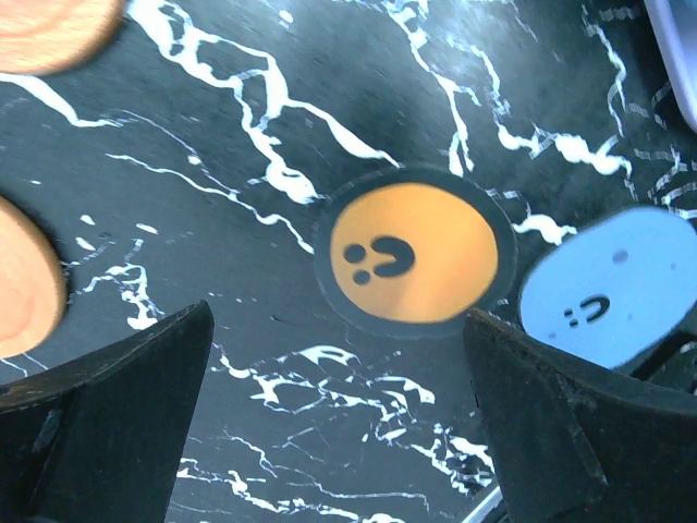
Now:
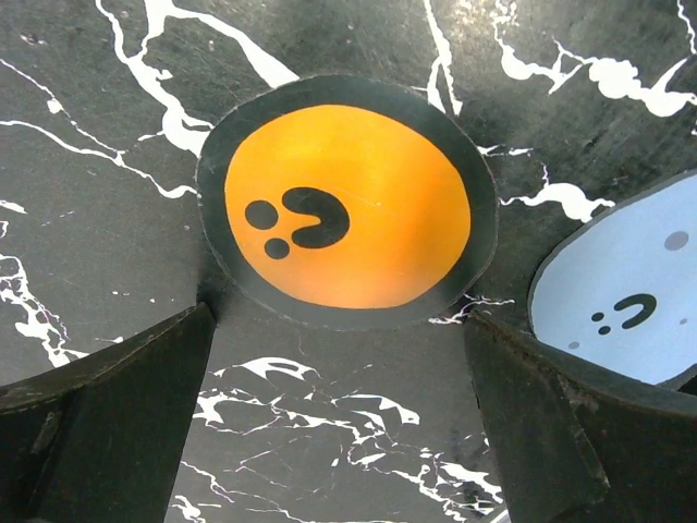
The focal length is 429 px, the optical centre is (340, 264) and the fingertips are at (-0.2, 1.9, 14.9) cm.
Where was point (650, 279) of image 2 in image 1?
[604, 285]
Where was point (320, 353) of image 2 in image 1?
[362, 342]
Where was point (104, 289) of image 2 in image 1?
[202, 291]
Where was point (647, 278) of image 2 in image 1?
[602, 284]
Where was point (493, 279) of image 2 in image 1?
[494, 285]
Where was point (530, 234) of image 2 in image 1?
[520, 253]
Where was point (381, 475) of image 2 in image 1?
[401, 450]
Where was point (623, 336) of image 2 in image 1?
[588, 327]
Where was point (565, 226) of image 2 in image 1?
[544, 247]
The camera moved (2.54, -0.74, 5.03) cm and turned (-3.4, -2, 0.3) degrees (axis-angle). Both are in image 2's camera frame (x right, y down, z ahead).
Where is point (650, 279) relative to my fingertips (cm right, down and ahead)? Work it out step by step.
Match in image 1: (604, 285)
Lens distortion: small
With the camera's turn undone = (604, 285) rotated by (3.4, 2, -0.3) degrees = (625, 258)
Parallax in x = 625 - 650 = -25 px
Pixels from centre = 625 - 340 = 285 px
Depth = (focal length × move right - pixels from centre × move ahead) / parallax = (429 × 2.54 - 285 × 5.03) / (-25) = (1089.66 - 1433.55) / (-25) = -343.89 / (-25) = 13.8 cm
Right of the camera ≈ 10.1 cm
Down from the camera ≈ 0.5 cm
Offset = (right, down, depth) - fingertips = (10.1, 0.5, 13.8) - (-0.2, 1.9, 14.9) = (10.3, -1.4, -1.1) cm
Between the fingers? no
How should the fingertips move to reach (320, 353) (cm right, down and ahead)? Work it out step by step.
Match in image 1: (362, 342)
Lens distortion: small
With the camera's turn undone = (362, 342) rotated by (3.4, 2, -0.3) degrees = (377, 316)
Parallax in x = 377 - 320 = 57 px
Pixels from centre = 377 - 340 = 37 px
Depth = (focal length × move right - pixels from centre × move ahead) / parallax = (429 × 2.54 - 37 × 5.03) / 57 = (1089.66 - 186.11) / 57 = 903.55 / 57 = 15.9 cm
Right of the camera = (x - centre x) × depth / focal length = (320 - 340) × 15.9 / 429 = -0.7 cm
Down from the camera = (y - centre y) × depth / focal length = (353 - 264) × 15.9 / 429 = 3.3 cm
Offset = (right, down, depth) - fingertips = (-0.7, 3.3, 15.9) - (-0.2, 1.9, 14.9) = (-0.5, 1.4, 1.0) cm
Between the fingers? maybe
